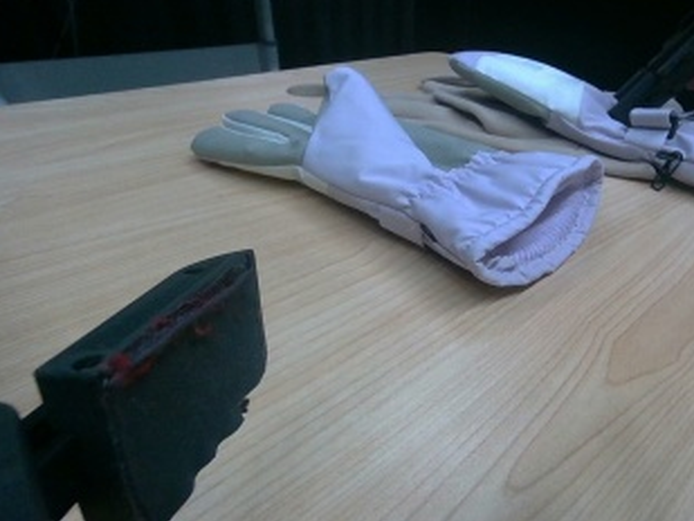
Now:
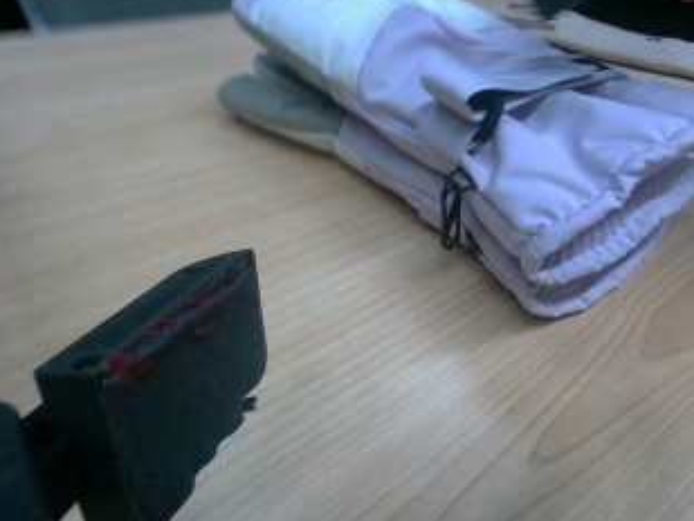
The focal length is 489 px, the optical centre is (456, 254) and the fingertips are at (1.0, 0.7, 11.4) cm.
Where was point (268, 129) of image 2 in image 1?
[238, 172]
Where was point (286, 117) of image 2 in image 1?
[254, 156]
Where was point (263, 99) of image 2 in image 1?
[234, 144]
